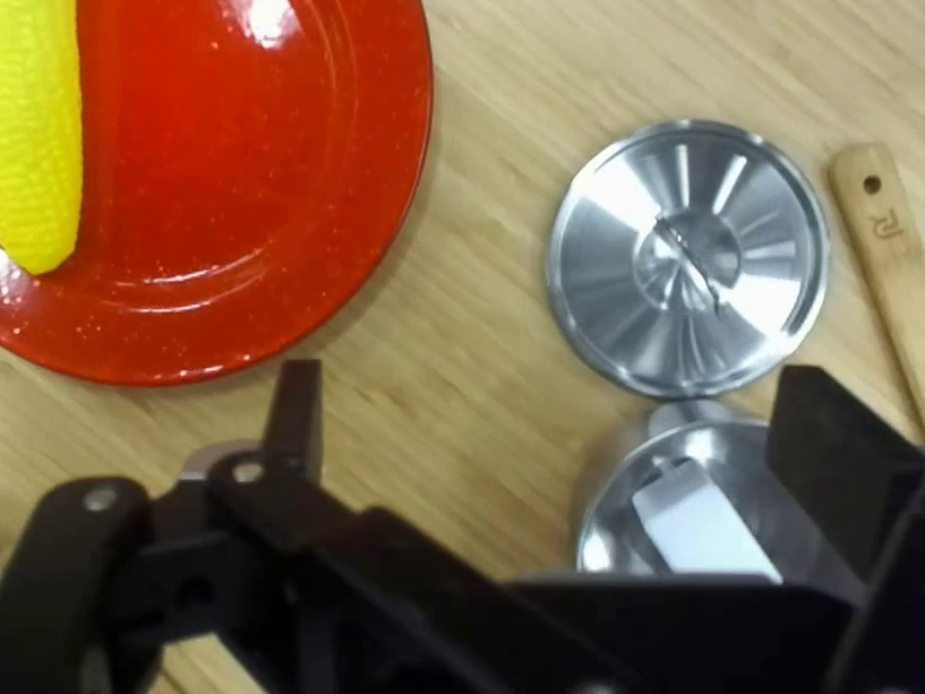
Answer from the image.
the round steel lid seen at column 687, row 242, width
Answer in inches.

Approximately 4.8 in.

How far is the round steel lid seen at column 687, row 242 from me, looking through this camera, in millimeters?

I'd estimate 368 mm.

